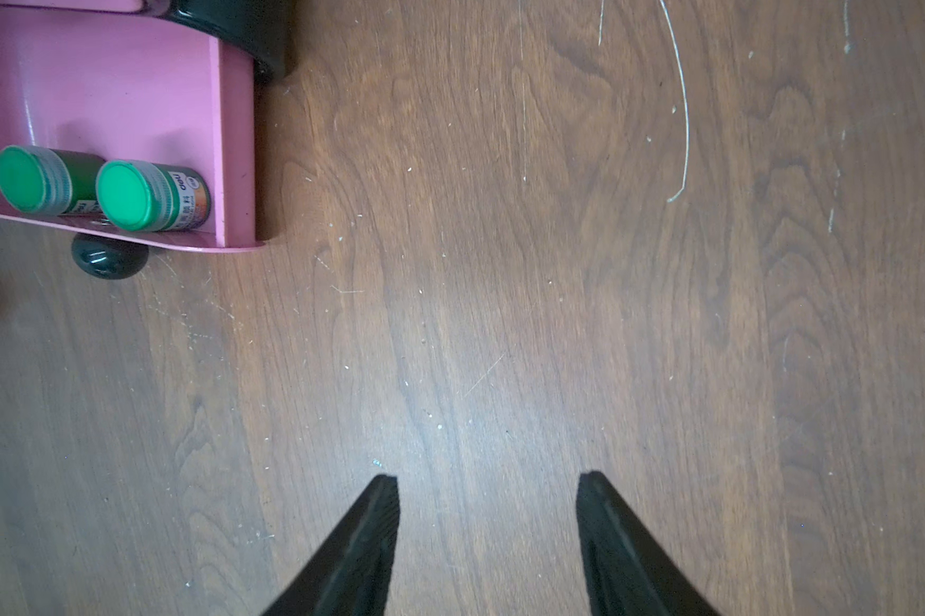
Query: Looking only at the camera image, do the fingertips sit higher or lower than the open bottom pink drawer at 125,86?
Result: lower
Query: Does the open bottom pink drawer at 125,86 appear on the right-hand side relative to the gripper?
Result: no
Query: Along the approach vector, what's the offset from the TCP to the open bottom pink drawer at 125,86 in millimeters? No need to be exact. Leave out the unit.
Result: 179
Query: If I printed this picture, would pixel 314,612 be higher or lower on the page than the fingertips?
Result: lower
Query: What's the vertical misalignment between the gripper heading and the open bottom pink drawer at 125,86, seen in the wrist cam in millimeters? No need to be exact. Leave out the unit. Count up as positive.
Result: +97
